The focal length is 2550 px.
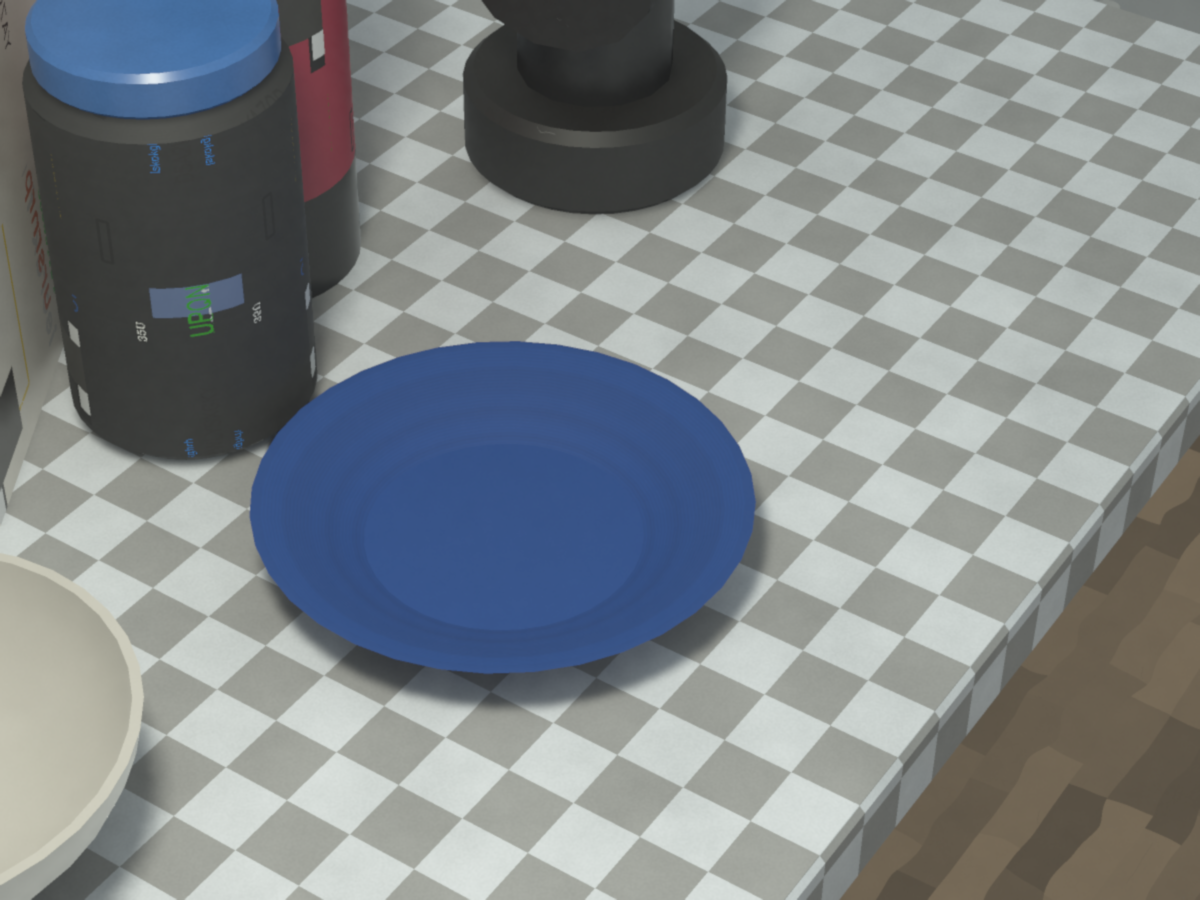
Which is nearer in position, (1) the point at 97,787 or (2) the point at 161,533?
(1) the point at 97,787

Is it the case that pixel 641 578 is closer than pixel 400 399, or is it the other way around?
pixel 641 578

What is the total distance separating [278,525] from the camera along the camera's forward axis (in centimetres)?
76.1

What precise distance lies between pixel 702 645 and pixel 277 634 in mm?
125

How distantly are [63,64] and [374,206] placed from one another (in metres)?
0.210

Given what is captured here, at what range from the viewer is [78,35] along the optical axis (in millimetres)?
734

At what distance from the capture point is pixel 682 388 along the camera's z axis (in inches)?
33.09

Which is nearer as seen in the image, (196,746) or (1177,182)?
(196,746)

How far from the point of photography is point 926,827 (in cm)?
194.3

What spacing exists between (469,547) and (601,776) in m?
0.098

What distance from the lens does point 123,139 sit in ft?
2.386

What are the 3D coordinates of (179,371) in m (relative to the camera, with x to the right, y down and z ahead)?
(-0.128, -0.024, 0.780)

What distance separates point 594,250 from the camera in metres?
0.900

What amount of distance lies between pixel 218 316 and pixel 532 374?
0.352ft

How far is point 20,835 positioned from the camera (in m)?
0.683

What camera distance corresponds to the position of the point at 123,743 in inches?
25.83

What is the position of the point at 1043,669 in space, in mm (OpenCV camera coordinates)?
(361, 178, 2075)
